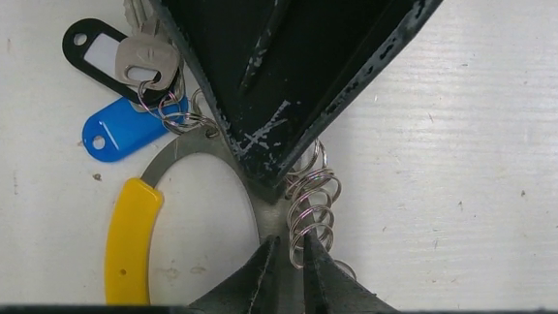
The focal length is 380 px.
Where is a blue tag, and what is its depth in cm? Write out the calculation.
Location: (117, 130)
Edges: (86, 149), (148, 113)
Size in the image = sqrt((148 - 86)**2 + (149 - 113)**2) = 72 px
Actual size ~ 3.2 cm
Depth = focal length * actual size / size in the image = 380 * 3.2 / 72 = 16.9 cm
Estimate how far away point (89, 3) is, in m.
0.156
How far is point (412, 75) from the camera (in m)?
0.163
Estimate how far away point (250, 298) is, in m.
0.084
